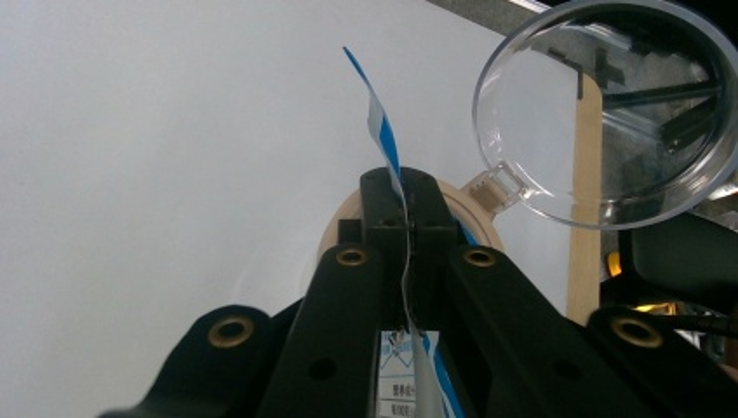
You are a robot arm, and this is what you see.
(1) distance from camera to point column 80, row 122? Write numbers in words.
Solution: Two hundred twenty-eight millimetres.
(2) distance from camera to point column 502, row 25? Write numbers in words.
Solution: Three hundred fifty-nine millimetres.
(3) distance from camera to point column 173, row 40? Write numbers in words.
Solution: Two hundred sixty-two millimetres.
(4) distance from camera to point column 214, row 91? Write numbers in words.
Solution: Two hundred fifty-eight millimetres.
